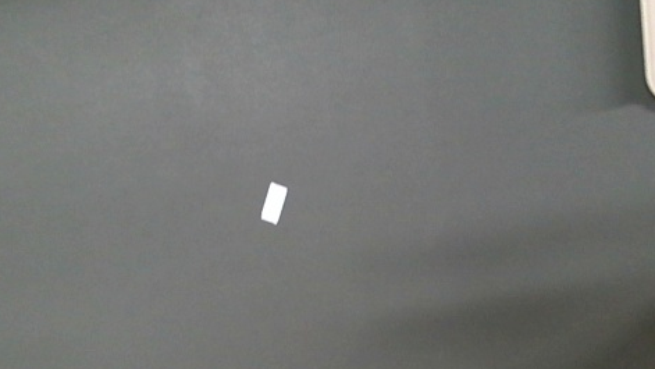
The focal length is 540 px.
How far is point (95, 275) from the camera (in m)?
0.565
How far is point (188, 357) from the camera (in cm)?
58.1
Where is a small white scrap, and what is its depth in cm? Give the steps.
Position in the image: (276, 203)
Opposite edges: (268, 221), (280, 184)
Size in pixels = √((280 − 268)² + (221 − 184)²) = 39 px
Actual size ≈ 3.9 cm
Depth = focal length × actual size / size in pixels = 540 × 3.9 / 39 = 54.0 cm
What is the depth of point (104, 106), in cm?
52.0
